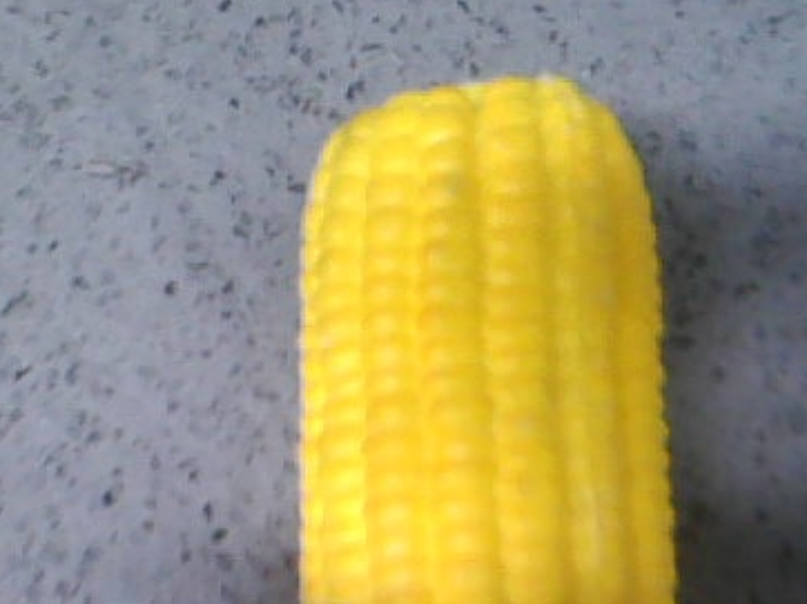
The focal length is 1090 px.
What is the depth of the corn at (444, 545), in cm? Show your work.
True size ≈ 4.8 cm
Opposite edges: (302, 549), (674, 540)
Apparent size = sqrt((674 - 302)^2 + (549 - 540)^2) = 372 px
Depth = focal length * true size / apparent size = 1090 * 4.8 / 372 = 14.1 cm
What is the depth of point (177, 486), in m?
0.176
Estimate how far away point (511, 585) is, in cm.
12.9
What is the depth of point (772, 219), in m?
0.189
